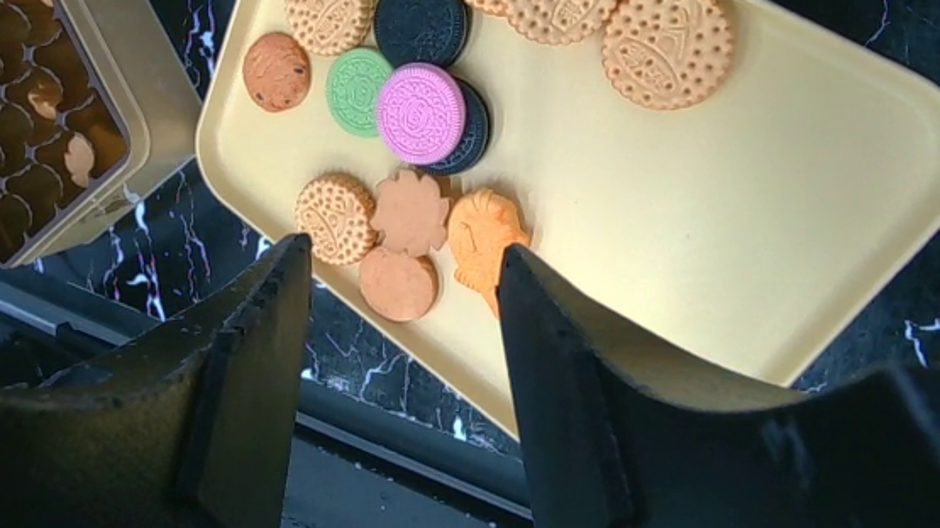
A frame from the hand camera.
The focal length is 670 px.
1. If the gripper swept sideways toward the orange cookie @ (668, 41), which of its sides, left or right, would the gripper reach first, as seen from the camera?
Left
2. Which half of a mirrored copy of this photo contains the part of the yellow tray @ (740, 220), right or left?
Left
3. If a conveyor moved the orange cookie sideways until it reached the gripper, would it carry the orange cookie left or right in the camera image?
Left
